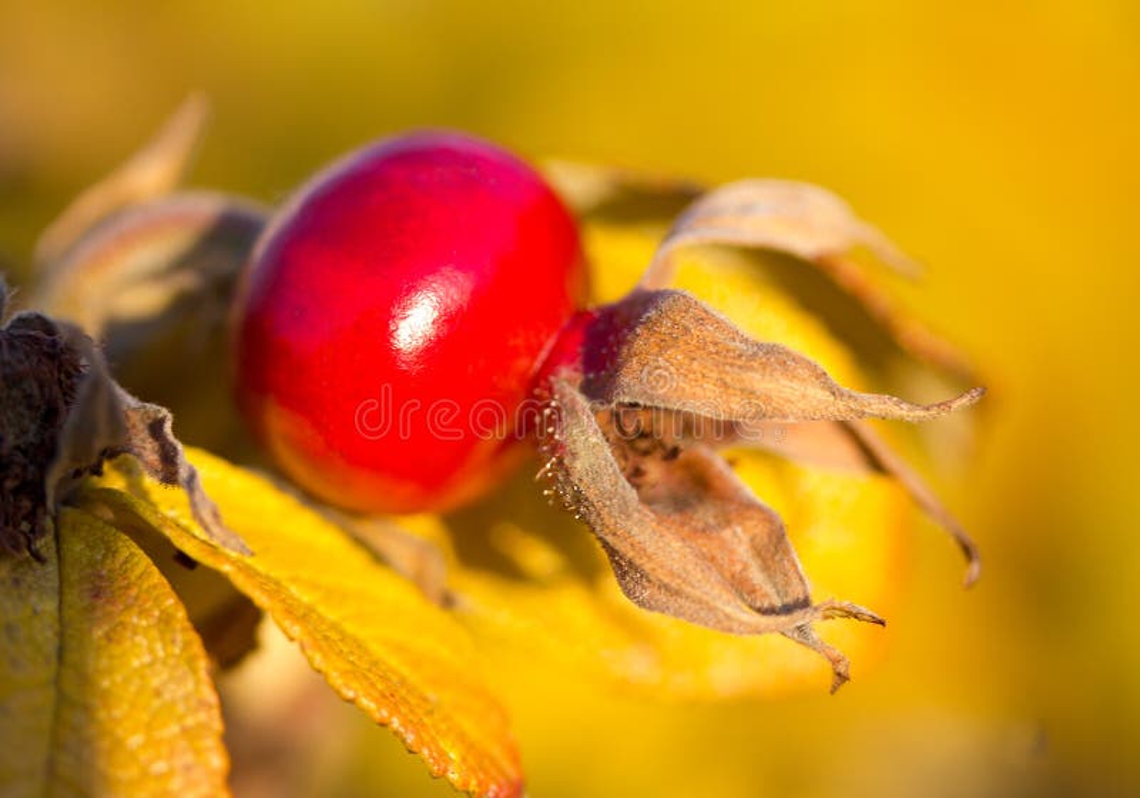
Input: Looking at this photo, what's the depth of the curled sepal tip near <724, 369>, in cm?
Output: About 10.4 cm from the camera.
Input: Check whether the dried calyx near <708, 403> measures more than 4 cm from side to side.
Output: no
Input: With the gripper opened to 1 cm, will the ripe rosehip fruit fit between the fingers?
Output: no
Input: What's your best estimate of how long the curled sepal tip near <724, 369> is, in cm?
Output: It measures roughly 2.1 cm.
